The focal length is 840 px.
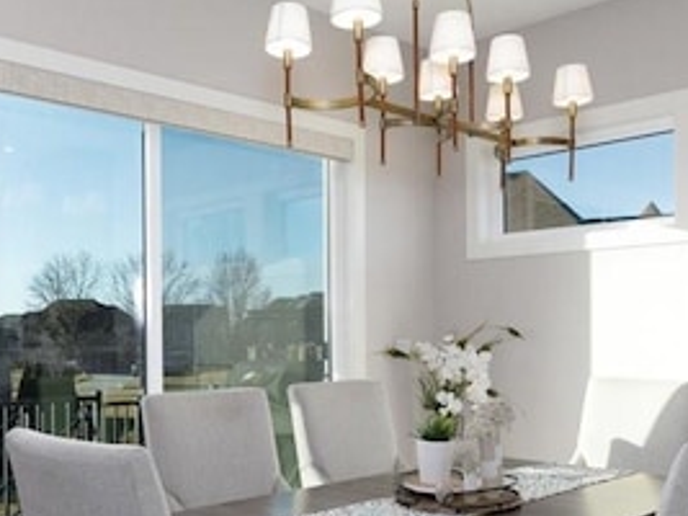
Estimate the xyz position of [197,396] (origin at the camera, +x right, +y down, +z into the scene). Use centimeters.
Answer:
(-50, 47, 282)

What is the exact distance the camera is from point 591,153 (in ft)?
14.4

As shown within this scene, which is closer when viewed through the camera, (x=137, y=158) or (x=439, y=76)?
(x=439, y=76)

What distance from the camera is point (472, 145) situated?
15.5 feet

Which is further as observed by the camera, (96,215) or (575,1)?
(575,1)

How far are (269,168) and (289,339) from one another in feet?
2.81

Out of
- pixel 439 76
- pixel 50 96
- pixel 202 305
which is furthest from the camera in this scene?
pixel 202 305

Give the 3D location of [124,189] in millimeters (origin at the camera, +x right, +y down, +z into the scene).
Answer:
(-933, -281, 3604)

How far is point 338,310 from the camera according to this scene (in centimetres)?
443

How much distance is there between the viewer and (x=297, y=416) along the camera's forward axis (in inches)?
123

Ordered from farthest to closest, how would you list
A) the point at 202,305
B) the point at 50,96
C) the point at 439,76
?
the point at 202,305
the point at 50,96
the point at 439,76

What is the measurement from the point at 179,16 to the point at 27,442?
2.54 metres

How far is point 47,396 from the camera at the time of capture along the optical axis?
3281 millimetres

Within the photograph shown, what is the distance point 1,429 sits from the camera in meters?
3.16

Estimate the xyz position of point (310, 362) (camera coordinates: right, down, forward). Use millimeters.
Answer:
(-177, 549, 4340)

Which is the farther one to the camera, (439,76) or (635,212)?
(635,212)

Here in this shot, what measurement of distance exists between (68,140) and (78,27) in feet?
1.44

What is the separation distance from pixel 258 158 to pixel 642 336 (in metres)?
2.03

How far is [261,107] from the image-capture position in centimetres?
402

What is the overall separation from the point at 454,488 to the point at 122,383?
1700 millimetres

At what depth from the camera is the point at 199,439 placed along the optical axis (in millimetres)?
2756

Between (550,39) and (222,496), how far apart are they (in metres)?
2.93

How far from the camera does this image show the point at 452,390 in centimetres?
243
